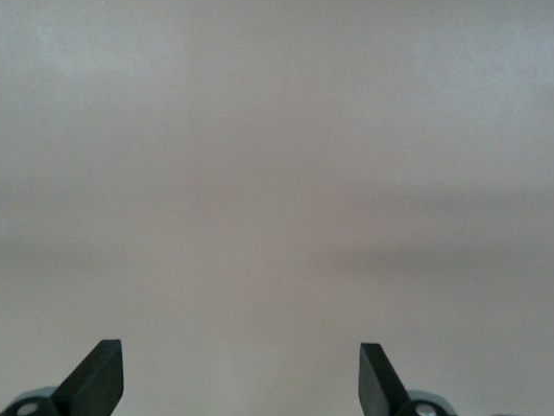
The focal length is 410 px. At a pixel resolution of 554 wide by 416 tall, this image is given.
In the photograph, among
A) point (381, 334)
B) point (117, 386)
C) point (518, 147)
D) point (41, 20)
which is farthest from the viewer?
point (381, 334)

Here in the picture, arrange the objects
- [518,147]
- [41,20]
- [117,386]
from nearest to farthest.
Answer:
[117,386]
[41,20]
[518,147]

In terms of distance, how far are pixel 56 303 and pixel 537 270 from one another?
0.72 meters

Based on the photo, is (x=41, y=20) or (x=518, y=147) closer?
(x=41, y=20)

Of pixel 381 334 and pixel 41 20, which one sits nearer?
pixel 41 20

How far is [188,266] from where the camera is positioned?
1.946ft

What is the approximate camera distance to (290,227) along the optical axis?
0.58 metres

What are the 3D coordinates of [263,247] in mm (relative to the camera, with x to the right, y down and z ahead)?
(-20, 57, 588)

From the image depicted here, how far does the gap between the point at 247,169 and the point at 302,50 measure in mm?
172

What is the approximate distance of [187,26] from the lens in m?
0.51

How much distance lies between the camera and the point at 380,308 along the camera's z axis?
615 mm

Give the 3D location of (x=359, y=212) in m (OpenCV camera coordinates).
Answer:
(0.117, 0.007, 0.577)

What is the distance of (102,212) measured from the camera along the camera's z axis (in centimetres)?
57.1

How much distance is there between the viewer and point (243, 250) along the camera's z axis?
58.8 cm

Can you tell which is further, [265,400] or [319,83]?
[265,400]

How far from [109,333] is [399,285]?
448 mm

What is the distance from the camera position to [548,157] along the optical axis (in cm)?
55.9

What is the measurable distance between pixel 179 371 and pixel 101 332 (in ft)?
0.45

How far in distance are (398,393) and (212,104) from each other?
47.9cm

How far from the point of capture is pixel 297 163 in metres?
0.56

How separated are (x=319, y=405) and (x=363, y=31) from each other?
56.5 cm

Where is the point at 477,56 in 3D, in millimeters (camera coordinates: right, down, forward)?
(261, -197, 524)

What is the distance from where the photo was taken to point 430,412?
103mm
